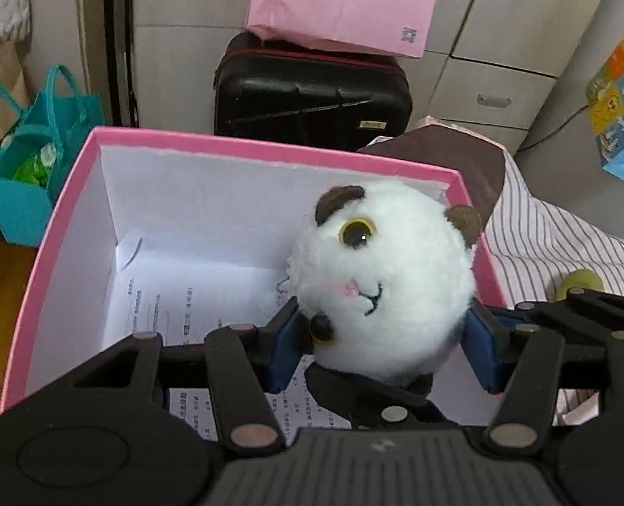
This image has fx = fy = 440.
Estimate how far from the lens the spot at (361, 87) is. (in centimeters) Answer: 70.2cm.
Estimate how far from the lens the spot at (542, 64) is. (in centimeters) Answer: 90.8cm.
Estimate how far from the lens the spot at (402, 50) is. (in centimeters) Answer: 68.1cm.
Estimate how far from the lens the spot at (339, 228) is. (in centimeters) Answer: 12.2cm.
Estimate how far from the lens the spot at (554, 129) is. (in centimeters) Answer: 100.5cm.
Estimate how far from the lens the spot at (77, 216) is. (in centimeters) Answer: 19.1cm.
